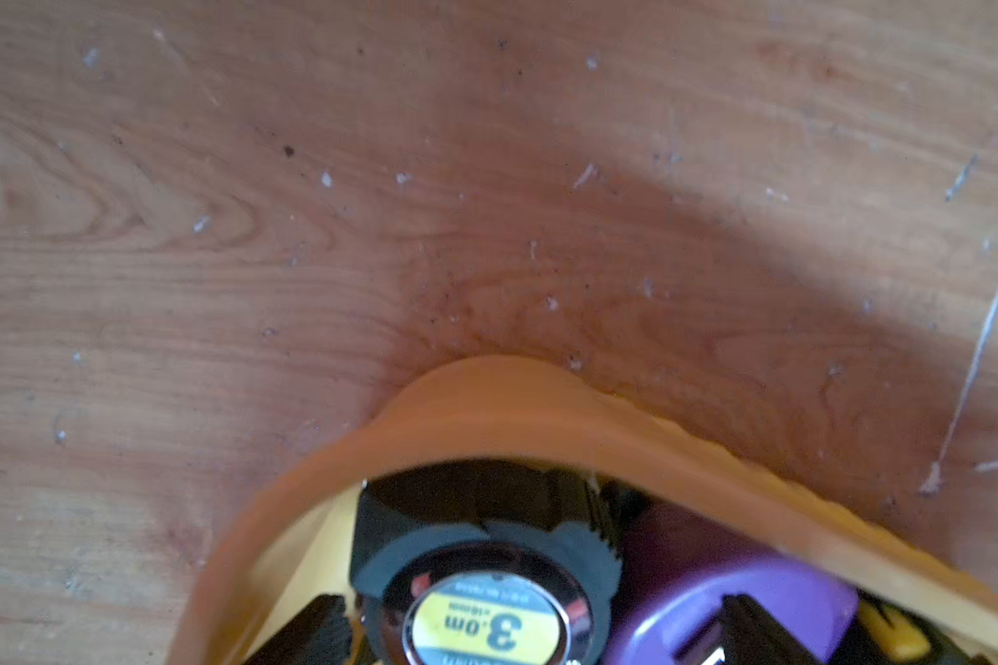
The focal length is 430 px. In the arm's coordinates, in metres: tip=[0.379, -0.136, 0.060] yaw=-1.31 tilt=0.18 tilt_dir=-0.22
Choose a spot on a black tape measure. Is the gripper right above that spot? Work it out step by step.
Black tape measure: at (477, 531)
Where the gripper would land: (523, 608)
Error right in the picture ≈ -0.010 m
Error up in the picture ≈ 0.019 m
Picture right, in the arm's axes = (cos(yaw), sin(yaw)) = (cos(-1.31), sin(-1.31)) = (0.258, -0.966)
Picture up, in the arm's axes = (-sin(yaw), cos(yaw)) = (0.966, 0.258)
Move = error right × picture right + error up × picture up = -0.010 × (0.258, -0.966) + 0.019 × (0.966, 0.258) = (0.016, 0.015) m
Target = tip + move = (0.379, -0.136) + (0.016, 0.015) = (0.395, -0.121) m
Distance to move = √(0.016² + 0.015²) = 0.022 m
Lined up (within 0.02 m)? 0.022 ≥ 0.02, so no
